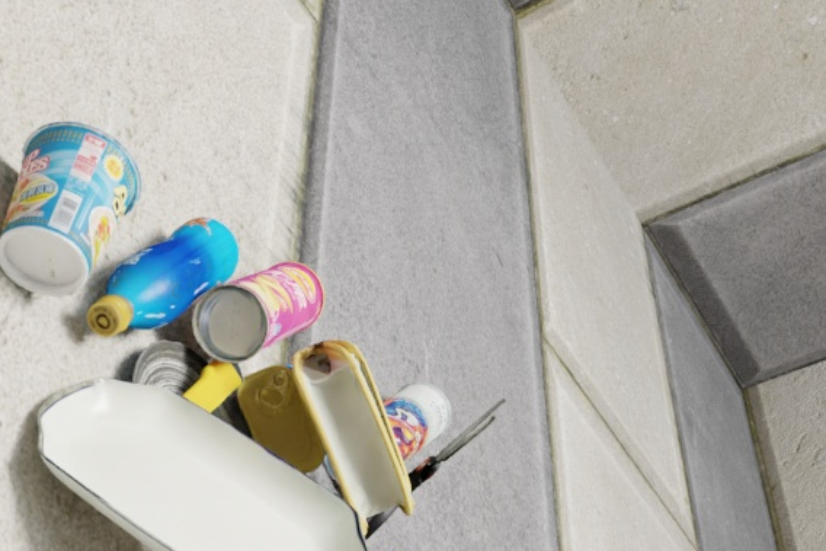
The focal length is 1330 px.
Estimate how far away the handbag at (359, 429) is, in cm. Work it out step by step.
Opposite edges: (319, 342), (388, 512)
Physical size parallel to the image plane ≈ 16.7 cm
Apparent size = √((388 − 319)² + (512 − 342)²) = 183 px
Distance from the camera = focal length × physical size ÷ apparent size = 1330 × 16.7 ÷ 183 = 121.4 cm
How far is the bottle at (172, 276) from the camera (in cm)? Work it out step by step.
Opposite edges: (89, 328), (234, 236)
Physical size parallel to the image plane ≈ 14.6 cm
Apparent size = √((234 − 89)² + (328 − 236)²) = 172 px
Distance from the camera = focal length × physical size ÷ apparent size = 1330 × 14.6 ÷ 172 = 112.9 cm
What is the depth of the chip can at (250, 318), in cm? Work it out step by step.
Opposite edges: (194, 338), (323, 285)
Physical size parallel to the image plane ≈ 12.9 cm
Apparent size = √((323 − 194)² + (338 − 285)²) = 139 px
Distance from the camera = focal length × physical size ÷ apparent size = 1330 × 12.9 ÷ 139 = 123.4 cm
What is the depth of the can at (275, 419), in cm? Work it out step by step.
Opposite edges: (263, 368), (305, 473)
Physical size parallel to the image plane ≈ 10.4 cm
Apparent size = √((305 − 263)² + (473 − 368)²) = 113 px
Distance from the camera = focal length × physical size ÷ apparent size = 1330 × 10.4 ÷ 113 = 122.4 cm
